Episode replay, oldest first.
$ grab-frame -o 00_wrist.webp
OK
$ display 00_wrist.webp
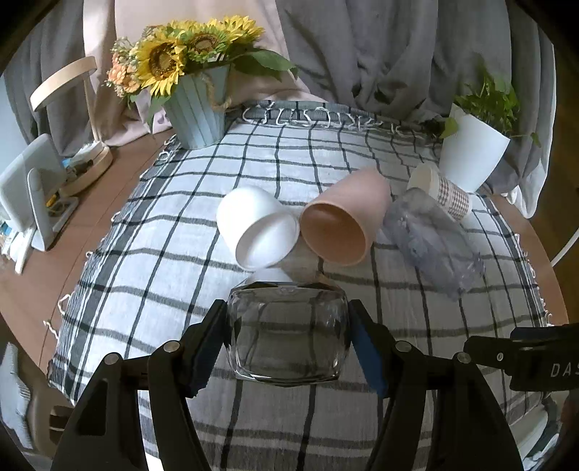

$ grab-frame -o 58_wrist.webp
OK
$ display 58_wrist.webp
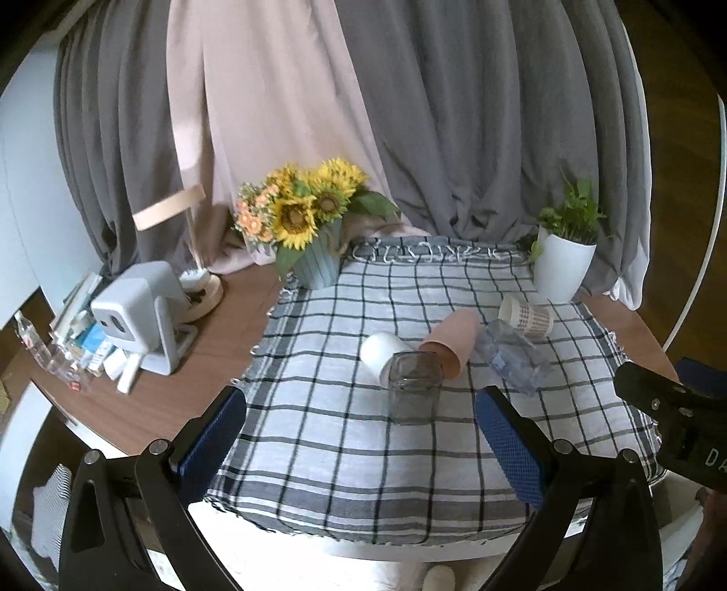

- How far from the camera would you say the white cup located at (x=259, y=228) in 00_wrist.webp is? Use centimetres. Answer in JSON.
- {"answer_cm": 18.2}
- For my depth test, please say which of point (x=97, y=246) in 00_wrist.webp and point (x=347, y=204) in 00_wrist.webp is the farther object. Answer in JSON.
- {"answer": "point (x=97, y=246) in 00_wrist.webp"}
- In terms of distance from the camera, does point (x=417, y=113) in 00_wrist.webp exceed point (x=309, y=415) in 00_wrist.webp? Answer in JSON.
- {"answer": true}
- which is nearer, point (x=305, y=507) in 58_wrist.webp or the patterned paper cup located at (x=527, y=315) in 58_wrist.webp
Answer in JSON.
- {"answer": "point (x=305, y=507) in 58_wrist.webp"}
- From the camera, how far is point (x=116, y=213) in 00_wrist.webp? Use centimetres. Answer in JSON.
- {"answer_cm": 27.7}
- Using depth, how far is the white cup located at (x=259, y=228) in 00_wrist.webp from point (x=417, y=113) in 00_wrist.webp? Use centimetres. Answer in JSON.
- {"answer_cm": 50.6}
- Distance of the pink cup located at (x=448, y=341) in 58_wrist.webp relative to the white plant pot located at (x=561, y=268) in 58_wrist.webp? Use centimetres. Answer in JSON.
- {"answer_cm": 33.0}
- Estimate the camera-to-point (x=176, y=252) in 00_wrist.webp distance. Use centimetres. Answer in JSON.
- {"answer_cm": 23.1}
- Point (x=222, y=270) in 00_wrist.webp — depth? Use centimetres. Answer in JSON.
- {"answer_cm": 21.9}
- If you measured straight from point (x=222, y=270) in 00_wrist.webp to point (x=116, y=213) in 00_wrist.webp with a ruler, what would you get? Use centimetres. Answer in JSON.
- {"answer_cm": 22.9}
